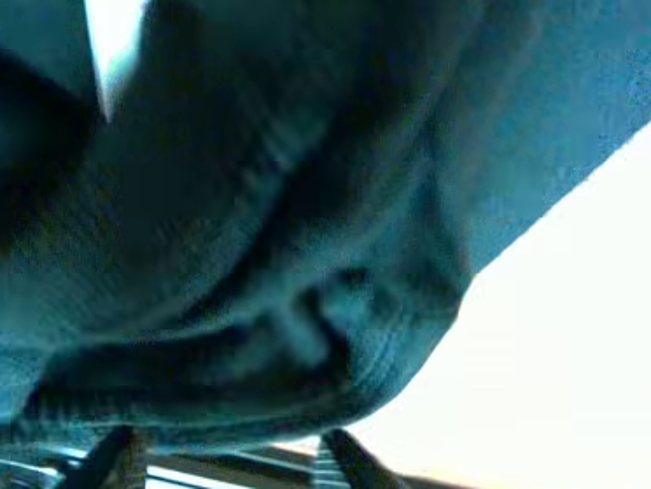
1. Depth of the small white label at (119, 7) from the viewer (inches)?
3.8 inches or so.
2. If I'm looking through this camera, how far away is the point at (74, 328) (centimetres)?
Maybe 11.9 centimetres.
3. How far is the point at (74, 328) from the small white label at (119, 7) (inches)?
Somewhere around 2.7 inches.
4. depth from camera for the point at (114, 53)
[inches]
3.9 inches.
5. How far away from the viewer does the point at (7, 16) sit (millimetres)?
The camera is 94 millimetres from the point at (7, 16).
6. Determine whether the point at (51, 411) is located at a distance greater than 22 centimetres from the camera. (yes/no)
no
